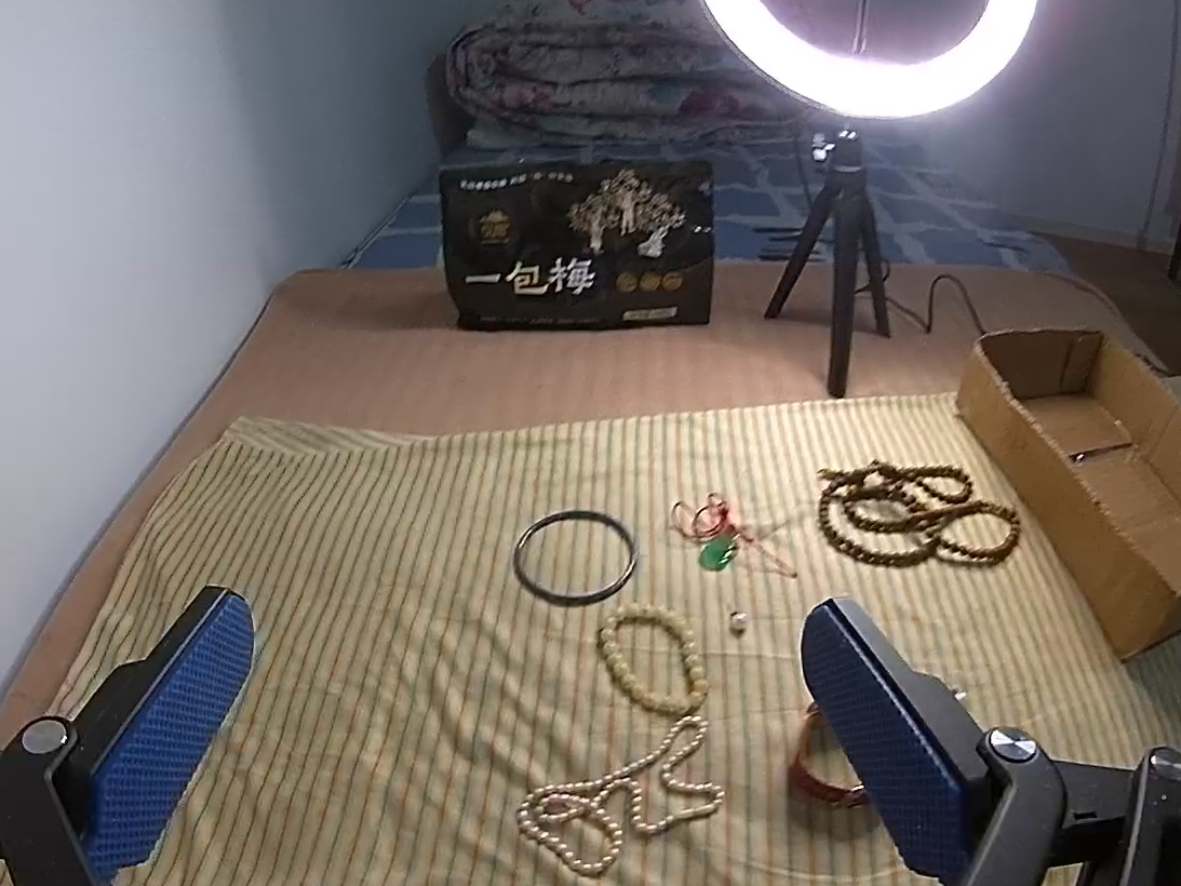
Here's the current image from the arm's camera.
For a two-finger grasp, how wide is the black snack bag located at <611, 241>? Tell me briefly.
Looks like 14.4 centimetres.

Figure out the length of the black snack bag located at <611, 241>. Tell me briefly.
It measures roughly 23.2 centimetres.

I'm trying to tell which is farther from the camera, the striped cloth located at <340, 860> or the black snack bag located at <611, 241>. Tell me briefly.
The black snack bag is the more distant one.

